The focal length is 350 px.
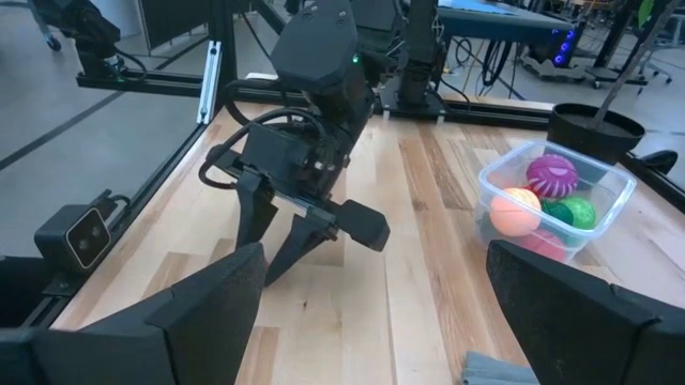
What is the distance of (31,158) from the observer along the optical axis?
194.9 cm

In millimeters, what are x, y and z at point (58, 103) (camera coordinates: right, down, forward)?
(-2073, -662, 2519)

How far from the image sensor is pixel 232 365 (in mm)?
84

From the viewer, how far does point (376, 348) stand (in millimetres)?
284

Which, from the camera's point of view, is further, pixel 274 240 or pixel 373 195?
pixel 373 195

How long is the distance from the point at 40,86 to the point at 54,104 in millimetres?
434

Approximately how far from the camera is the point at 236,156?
1.050ft

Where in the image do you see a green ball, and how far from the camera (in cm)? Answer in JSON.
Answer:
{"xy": [579, 212], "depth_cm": 39.4}

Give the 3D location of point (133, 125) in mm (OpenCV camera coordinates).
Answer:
(-1437, -469, 2376)

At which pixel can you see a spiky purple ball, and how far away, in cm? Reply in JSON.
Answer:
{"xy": [551, 174], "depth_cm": 40.9}

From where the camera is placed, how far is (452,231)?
16.34 inches

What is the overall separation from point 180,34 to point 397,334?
14.133 feet

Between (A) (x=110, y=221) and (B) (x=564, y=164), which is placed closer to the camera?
(A) (x=110, y=221)

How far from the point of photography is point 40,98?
2.557 m

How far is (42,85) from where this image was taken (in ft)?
9.029

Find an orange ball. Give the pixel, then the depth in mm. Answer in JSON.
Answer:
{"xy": [515, 210], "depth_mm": 334}

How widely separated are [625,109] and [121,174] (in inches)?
165.84

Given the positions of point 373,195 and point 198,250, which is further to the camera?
point 373,195

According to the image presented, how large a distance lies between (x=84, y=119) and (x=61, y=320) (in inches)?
105.73

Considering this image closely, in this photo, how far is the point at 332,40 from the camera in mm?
248
